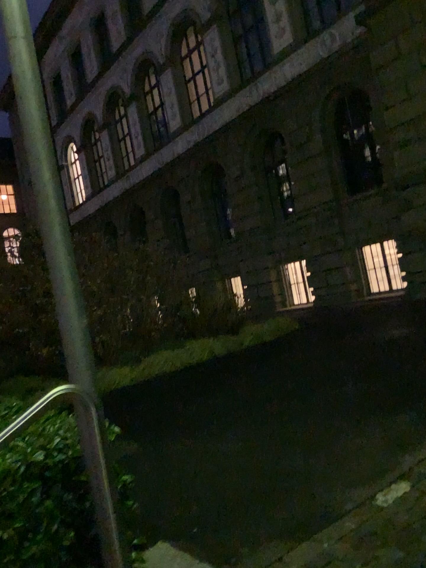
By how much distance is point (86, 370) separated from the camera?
178 cm

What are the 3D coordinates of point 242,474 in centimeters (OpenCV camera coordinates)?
(19, 128, 308)

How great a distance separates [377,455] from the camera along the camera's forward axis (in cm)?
293

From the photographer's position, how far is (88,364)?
1842 mm

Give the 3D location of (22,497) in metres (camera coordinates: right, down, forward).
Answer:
(-0.83, 0.96, 2.07)

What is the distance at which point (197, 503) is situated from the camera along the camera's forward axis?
2.76 meters

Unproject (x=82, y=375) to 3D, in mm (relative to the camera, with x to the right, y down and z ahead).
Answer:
(-476, 356, 1731)

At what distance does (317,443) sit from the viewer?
3.36 m

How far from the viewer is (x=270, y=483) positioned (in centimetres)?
283

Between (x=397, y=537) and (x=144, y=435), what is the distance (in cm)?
307

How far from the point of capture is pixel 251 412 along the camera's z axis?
182 inches

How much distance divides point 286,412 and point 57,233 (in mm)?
3068

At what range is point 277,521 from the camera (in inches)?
92.2

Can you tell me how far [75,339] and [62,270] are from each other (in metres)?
0.29

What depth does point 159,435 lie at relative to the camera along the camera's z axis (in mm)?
4551
